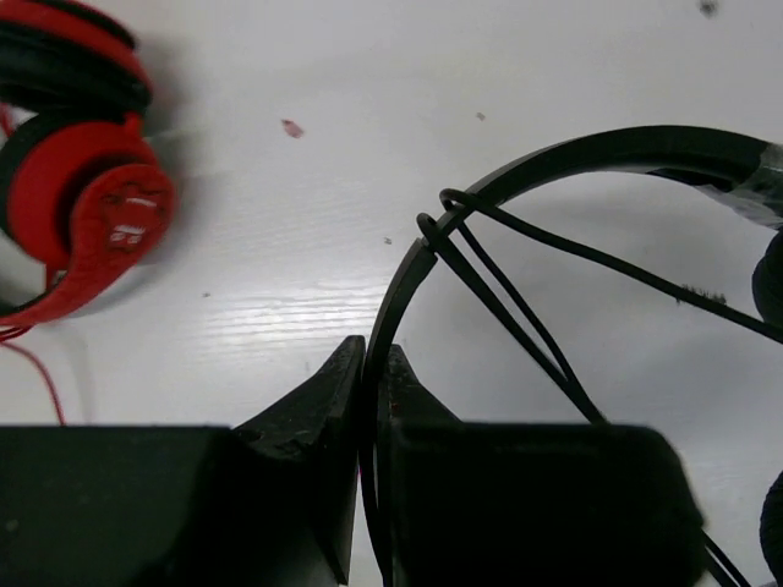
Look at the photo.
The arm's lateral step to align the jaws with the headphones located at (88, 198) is 5.6in to the left.
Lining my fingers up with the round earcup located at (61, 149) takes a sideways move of 6.1in to the left.
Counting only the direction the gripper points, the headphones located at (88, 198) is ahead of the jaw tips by 4.0in.
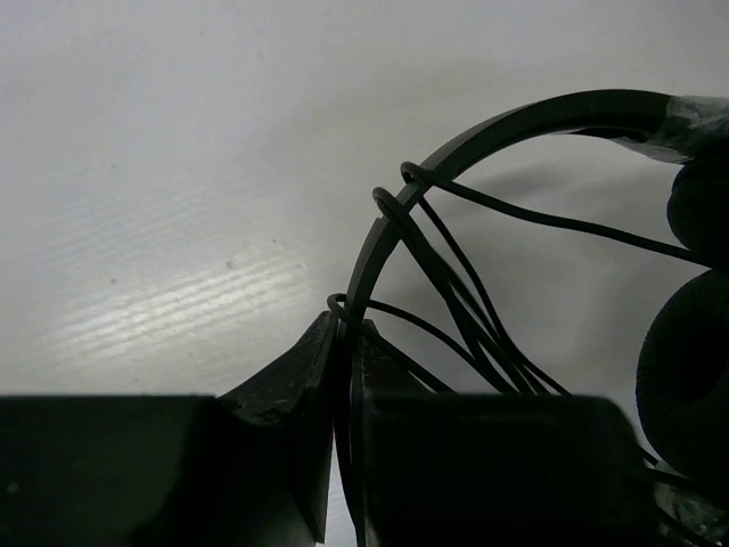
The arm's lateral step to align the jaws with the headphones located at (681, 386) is 4.4in to the right.
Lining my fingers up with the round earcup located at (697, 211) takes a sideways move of 4.0in to the right.
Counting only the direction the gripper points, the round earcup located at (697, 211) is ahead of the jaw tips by 0.6in.
